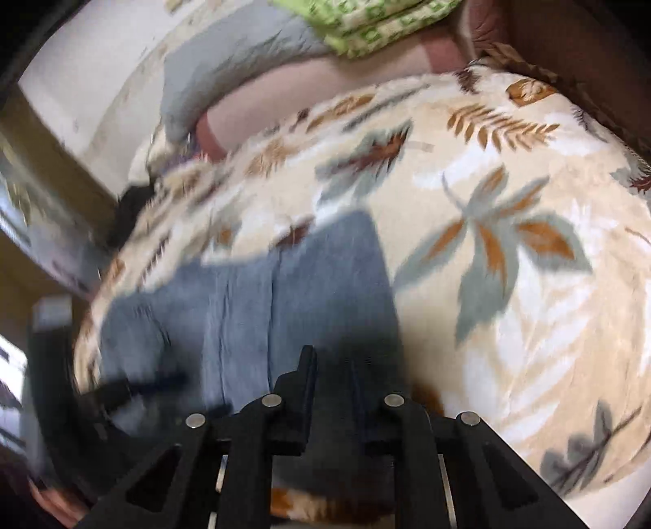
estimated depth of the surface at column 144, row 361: 23.2 centimetres
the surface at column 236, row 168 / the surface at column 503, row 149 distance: 51.1 centimetres
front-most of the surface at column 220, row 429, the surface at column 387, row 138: the surface at column 220, row 429
